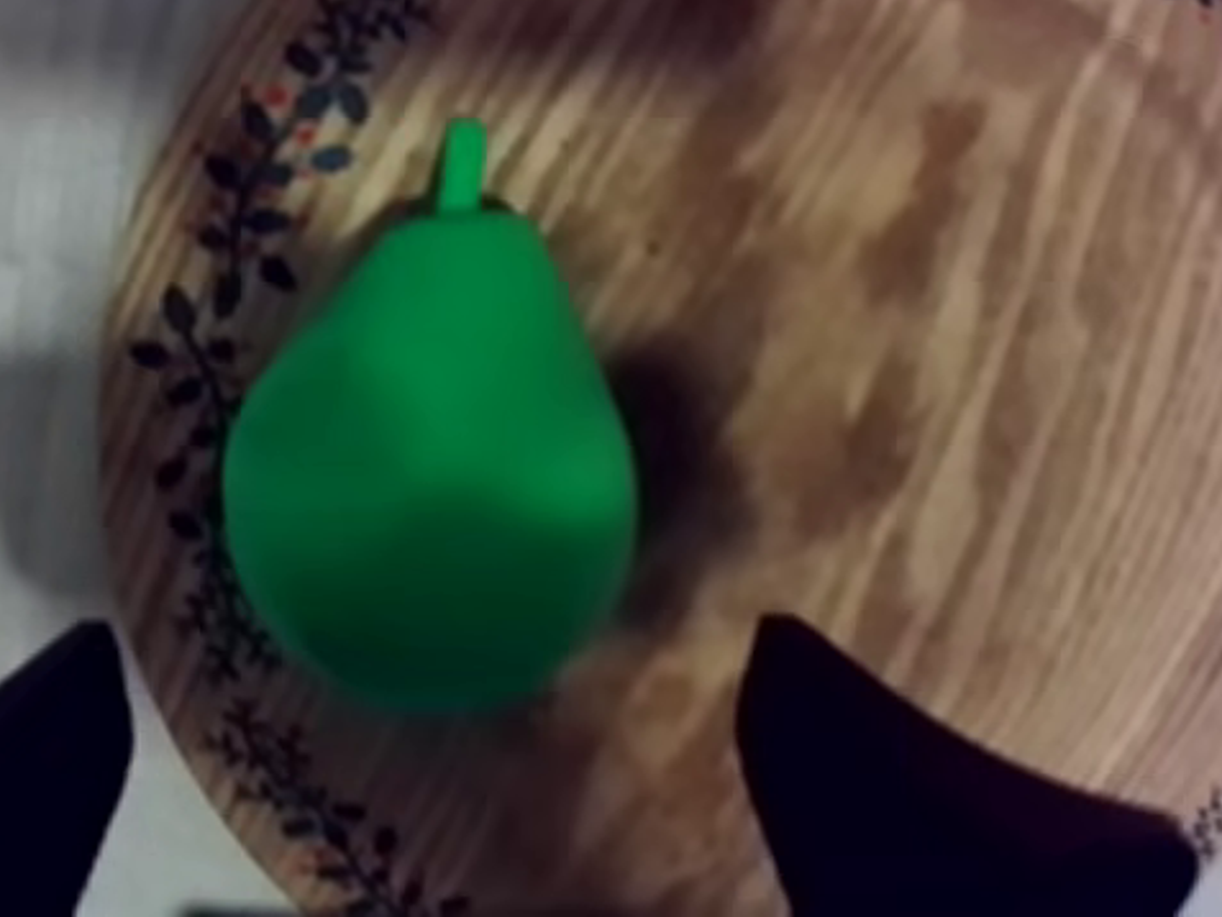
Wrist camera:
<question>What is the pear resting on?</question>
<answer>a round wooden surface</answer>
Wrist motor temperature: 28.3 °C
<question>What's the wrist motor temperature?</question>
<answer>28.3 °C</answer>
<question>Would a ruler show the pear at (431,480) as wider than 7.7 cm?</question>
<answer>No.</answer>
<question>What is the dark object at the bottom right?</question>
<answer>a gripper finger</answer>
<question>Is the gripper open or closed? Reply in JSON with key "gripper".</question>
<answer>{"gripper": "open"}</answer>
